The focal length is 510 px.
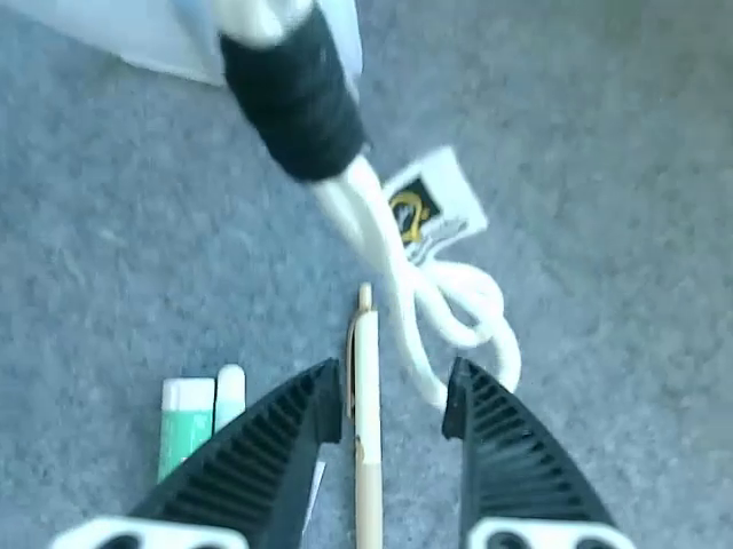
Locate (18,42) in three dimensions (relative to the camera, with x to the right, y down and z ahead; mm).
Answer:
(-175, -113, 249)

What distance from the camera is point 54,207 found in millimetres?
230

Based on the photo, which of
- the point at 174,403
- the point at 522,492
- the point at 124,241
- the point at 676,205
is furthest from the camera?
the point at 676,205

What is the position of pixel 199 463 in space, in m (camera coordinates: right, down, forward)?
(-0.031, 0.033, 0.089)

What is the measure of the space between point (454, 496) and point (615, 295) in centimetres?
12.0

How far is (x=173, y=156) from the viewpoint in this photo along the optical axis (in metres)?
0.242

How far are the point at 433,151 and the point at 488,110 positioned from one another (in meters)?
0.039

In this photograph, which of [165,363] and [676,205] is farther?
[676,205]

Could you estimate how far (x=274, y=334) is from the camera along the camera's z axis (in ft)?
0.747

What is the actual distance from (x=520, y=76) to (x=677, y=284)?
0.132m

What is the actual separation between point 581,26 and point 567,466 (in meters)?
0.270

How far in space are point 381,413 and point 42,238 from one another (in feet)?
0.548

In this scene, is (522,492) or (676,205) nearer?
(522,492)

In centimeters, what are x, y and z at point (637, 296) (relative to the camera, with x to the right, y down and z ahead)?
(12.3, 1.0, 24.9)

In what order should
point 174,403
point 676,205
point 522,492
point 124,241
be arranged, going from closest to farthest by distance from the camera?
point 522,492 → point 174,403 → point 124,241 → point 676,205

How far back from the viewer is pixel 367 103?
26.0 centimetres

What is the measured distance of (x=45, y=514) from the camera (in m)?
0.203

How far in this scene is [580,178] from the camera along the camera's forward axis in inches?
10.27

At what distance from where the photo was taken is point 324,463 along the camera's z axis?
0.217 meters

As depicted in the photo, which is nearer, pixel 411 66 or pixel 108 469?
pixel 108 469

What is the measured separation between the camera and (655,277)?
0.252m

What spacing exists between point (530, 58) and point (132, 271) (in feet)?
0.741

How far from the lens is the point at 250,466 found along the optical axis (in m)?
0.091
